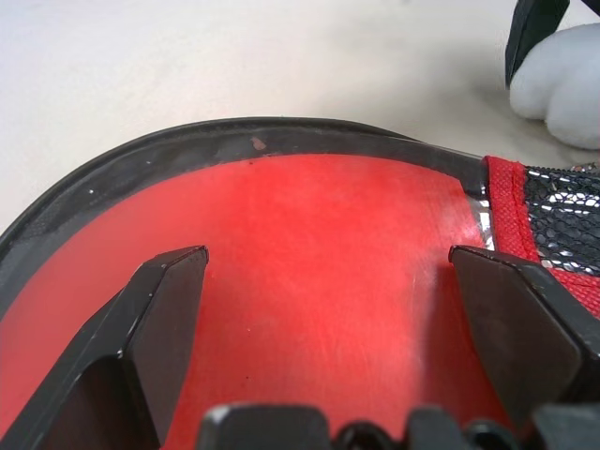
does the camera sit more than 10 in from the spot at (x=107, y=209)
No.
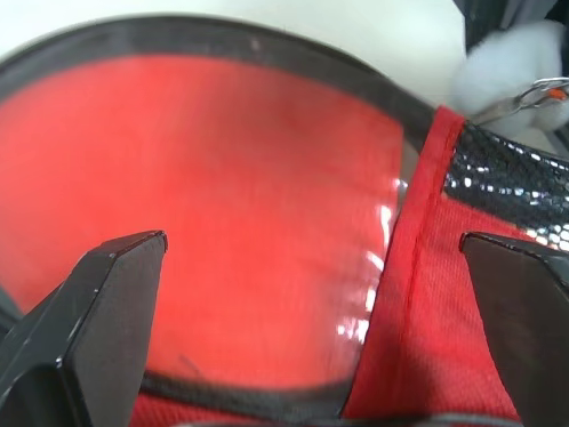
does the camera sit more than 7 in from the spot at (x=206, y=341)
No.
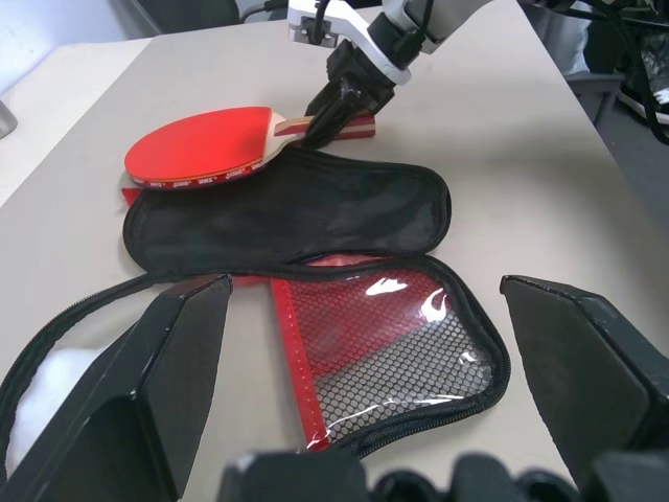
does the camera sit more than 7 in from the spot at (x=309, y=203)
Yes.
